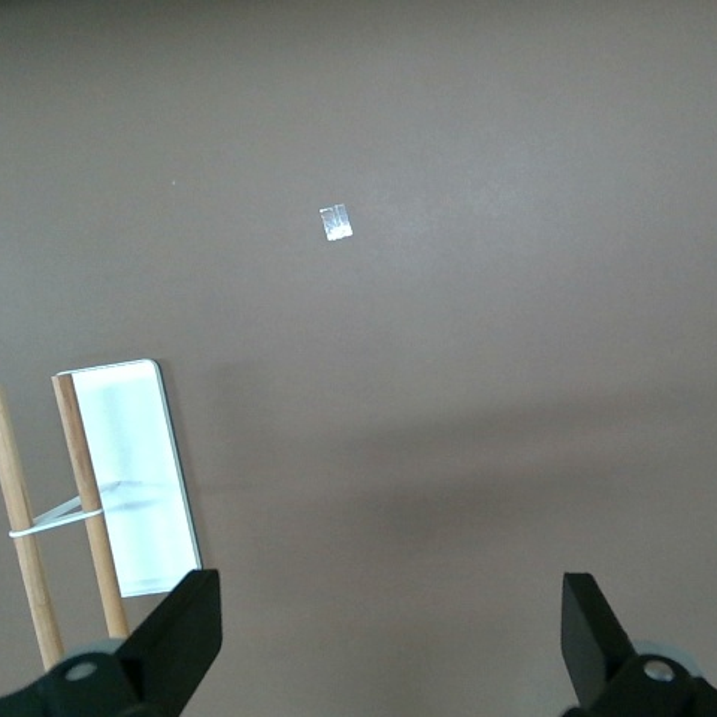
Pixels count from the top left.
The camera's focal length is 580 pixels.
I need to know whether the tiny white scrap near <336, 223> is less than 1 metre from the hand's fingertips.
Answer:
yes
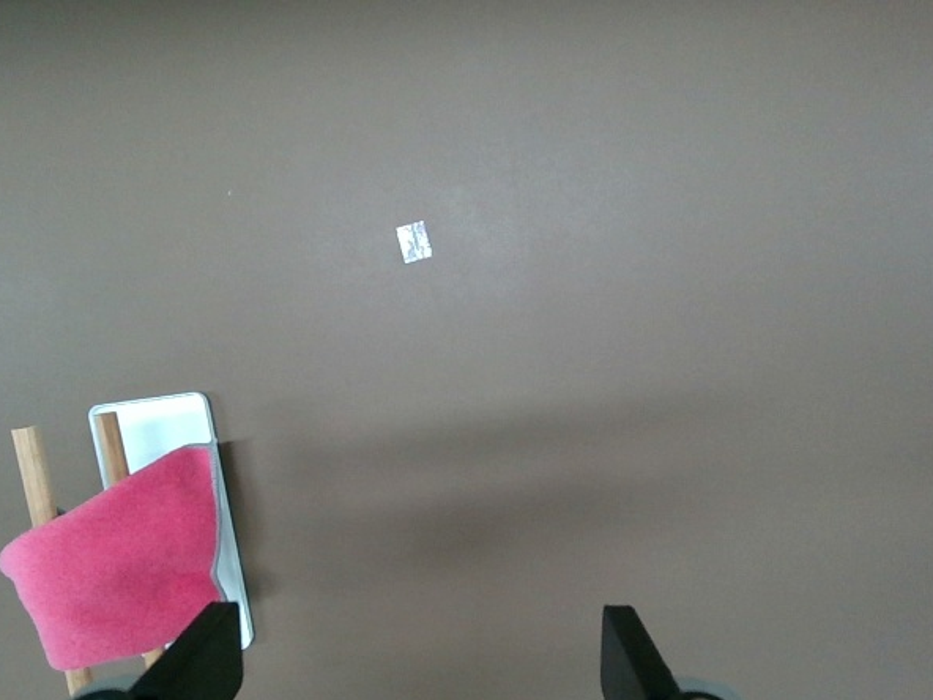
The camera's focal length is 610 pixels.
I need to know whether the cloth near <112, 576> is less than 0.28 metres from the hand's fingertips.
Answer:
no
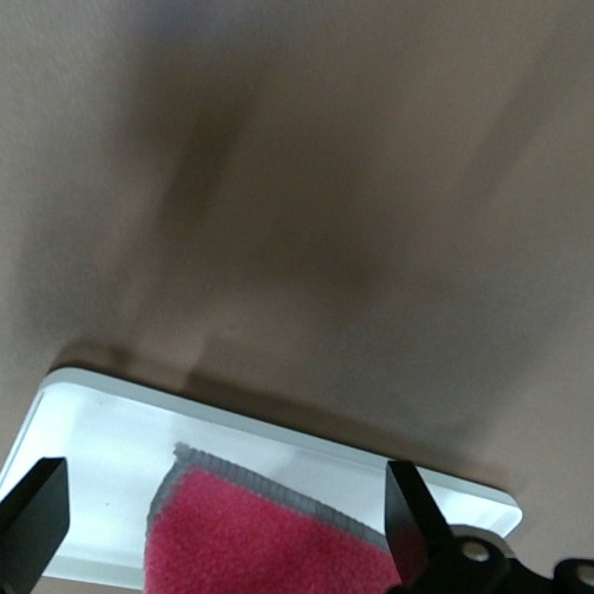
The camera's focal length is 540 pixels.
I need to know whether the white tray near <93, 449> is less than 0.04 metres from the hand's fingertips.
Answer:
no
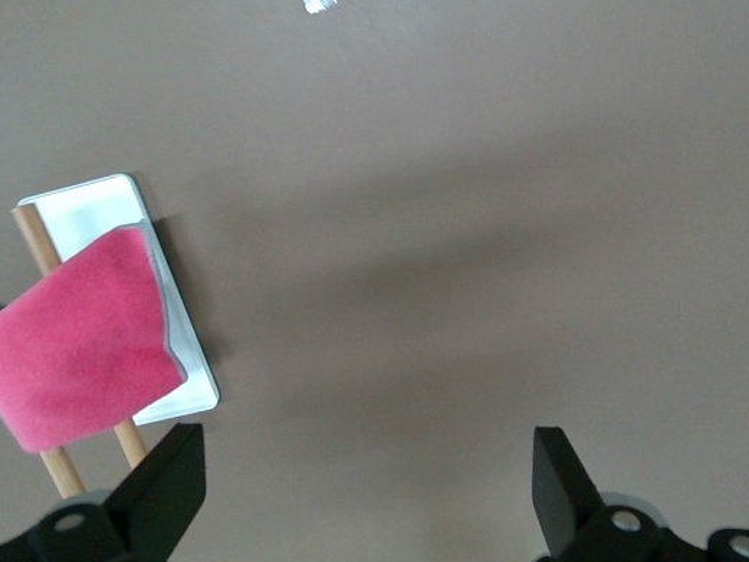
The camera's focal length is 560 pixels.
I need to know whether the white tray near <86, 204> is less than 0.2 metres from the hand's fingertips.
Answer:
no
